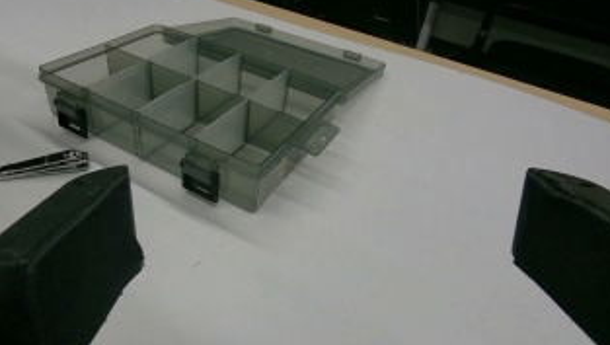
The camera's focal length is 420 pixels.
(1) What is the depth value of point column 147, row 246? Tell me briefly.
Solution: Its depth is about 241 millimetres.
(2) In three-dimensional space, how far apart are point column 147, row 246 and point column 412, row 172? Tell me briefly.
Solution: approx 201 millimetres
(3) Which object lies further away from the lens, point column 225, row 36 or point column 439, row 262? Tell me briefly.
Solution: Point column 225, row 36 is farther.
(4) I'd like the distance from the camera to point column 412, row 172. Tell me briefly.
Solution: Somewhere near 332 millimetres.
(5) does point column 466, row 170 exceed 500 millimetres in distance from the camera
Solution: No.
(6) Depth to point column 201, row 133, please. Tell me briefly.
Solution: Point column 201, row 133 sits about 267 millimetres away.
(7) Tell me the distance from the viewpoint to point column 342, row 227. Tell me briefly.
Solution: Looks like 276 millimetres.
